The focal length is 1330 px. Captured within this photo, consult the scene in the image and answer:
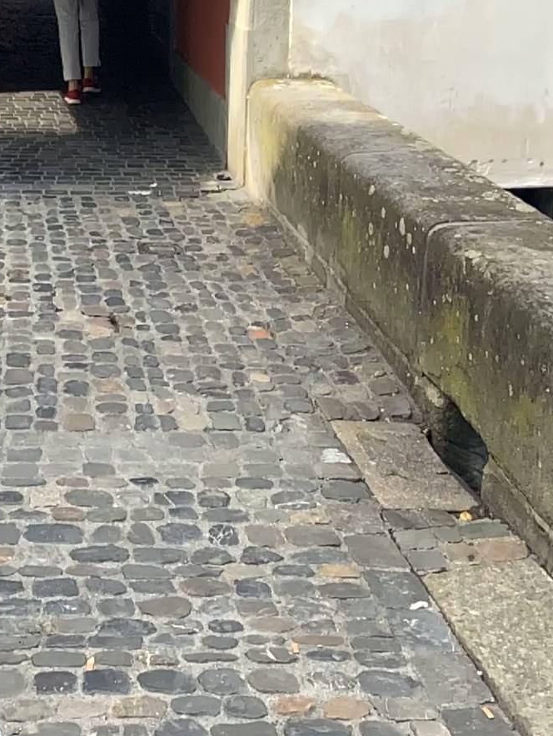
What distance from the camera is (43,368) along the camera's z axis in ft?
14.0

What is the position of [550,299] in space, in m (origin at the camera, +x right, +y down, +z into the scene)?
(0.67, -0.17, 3.35)

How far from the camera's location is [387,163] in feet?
15.0

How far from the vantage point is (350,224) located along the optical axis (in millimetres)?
4858

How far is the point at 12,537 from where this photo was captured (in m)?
3.26

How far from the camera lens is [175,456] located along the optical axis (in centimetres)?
378

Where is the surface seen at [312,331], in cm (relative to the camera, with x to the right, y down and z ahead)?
(13, -14, 491)

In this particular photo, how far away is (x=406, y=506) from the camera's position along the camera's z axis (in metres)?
3.64

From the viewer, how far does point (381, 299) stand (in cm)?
465

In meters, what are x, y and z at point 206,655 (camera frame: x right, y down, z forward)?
(-0.15, 0.61, 2.87)

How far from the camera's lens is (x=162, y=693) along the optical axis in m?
2.72

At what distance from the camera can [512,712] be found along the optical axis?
2727mm
